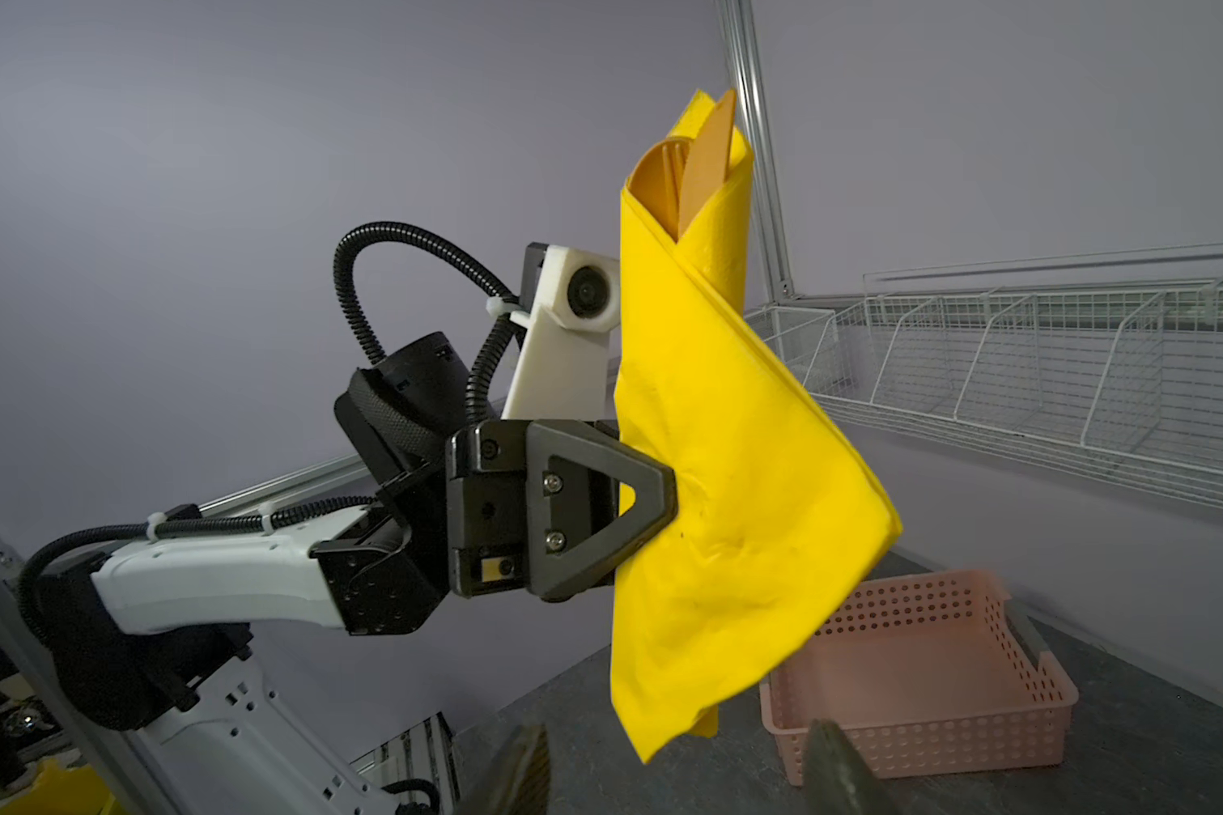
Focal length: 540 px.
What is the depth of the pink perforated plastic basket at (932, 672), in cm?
60.8
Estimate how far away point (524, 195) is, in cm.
74.2
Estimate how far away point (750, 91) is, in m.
0.85
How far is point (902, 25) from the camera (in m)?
0.64
